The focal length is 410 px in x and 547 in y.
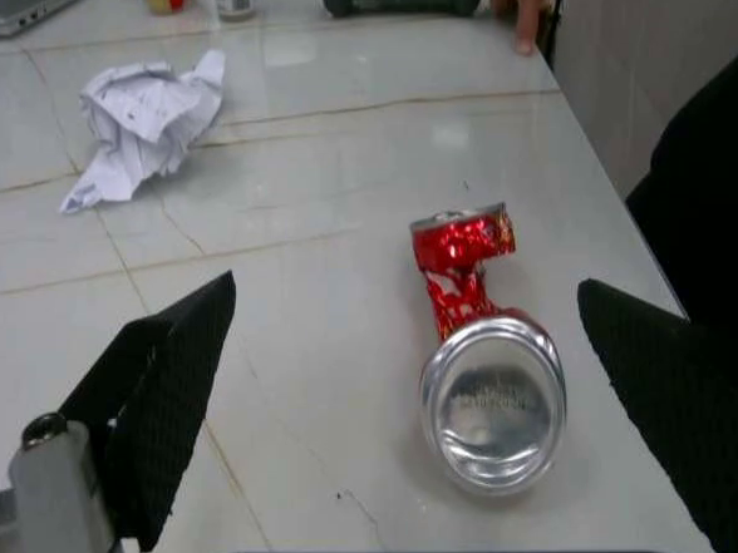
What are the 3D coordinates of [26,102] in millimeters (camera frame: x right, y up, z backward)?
(-354, 135, -411)

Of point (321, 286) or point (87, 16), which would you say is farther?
point (87, 16)

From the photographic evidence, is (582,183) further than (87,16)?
No

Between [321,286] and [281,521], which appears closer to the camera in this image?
[281,521]

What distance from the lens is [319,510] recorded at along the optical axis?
6.46 inches

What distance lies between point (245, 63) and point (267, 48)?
4.2cm

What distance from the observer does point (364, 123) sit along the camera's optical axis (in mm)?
363

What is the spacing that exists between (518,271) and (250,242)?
17.1 cm

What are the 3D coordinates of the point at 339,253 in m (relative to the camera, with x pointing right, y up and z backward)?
(-0.019, 0.011, -0.259)

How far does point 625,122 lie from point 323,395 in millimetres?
1421

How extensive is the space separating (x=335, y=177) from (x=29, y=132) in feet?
0.993

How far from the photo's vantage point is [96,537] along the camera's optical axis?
0.203ft

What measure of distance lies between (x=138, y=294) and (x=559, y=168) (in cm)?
30.2

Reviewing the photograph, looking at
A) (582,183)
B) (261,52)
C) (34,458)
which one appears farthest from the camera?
(261,52)

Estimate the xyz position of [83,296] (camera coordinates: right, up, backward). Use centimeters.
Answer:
(-17.3, -0.9, -24.1)

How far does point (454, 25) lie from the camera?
515mm

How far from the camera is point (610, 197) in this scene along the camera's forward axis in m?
0.289

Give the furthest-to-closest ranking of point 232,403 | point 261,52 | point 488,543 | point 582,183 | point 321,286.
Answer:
point 261,52
point 582,183
point 321,286
point 232,403
point 488,543

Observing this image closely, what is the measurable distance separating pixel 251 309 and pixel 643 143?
4.347 feet

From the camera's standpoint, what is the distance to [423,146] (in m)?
0.336

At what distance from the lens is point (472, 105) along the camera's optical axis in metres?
0.378

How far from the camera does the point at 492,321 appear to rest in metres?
0.153

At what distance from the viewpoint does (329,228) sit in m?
0.274
